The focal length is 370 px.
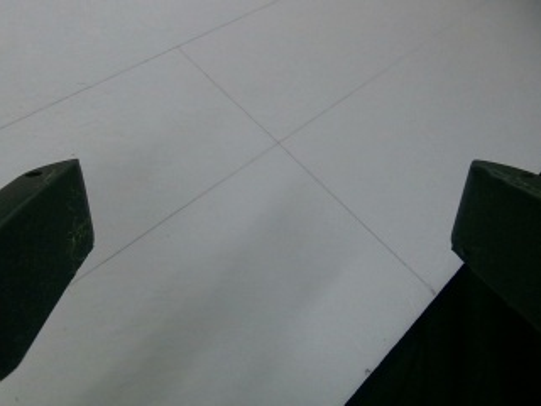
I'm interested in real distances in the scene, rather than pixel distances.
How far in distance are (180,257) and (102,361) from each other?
0.051 metres

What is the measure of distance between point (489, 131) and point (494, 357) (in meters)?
0.135

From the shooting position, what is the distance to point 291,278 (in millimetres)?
167

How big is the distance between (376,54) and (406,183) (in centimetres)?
10.0

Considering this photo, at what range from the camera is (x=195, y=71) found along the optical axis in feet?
0.716

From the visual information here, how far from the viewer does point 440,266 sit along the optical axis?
0.598 feet

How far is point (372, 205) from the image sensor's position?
193mm

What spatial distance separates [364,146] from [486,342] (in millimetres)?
113

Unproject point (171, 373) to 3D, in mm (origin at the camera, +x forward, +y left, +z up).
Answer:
(140, 38, -66)

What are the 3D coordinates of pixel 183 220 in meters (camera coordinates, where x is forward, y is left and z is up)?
(0.171, 0.041, -0.008)

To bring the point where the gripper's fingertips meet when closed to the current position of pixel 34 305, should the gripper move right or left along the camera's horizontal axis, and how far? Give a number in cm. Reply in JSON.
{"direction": "left", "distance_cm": 4.3}

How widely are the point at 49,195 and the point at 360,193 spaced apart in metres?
0.155

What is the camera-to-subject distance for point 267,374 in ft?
0.478

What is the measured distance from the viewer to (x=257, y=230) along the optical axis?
0.575ft

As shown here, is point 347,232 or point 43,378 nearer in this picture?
point 43,378

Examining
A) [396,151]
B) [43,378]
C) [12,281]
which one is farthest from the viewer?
[396,151]

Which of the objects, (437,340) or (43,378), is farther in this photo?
(437,340)

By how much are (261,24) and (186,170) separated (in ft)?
0.418

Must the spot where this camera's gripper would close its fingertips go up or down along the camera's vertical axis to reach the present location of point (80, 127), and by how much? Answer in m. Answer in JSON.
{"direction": "up", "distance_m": 0.035}

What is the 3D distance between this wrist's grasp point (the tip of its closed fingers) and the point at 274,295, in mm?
70

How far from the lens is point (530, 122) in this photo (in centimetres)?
24.3

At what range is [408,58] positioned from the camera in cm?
25.3

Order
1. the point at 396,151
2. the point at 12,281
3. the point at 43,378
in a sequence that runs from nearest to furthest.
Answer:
the point at 12,281, the point at 43,378, the point at 396,151

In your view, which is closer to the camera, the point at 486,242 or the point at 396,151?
the point at 486,242

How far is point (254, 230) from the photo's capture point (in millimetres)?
175

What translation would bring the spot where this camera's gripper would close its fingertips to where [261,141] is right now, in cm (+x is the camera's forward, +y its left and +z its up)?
(9.4, 0.4, 2.9)

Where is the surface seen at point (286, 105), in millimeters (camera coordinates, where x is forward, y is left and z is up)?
(217, -9, 57)
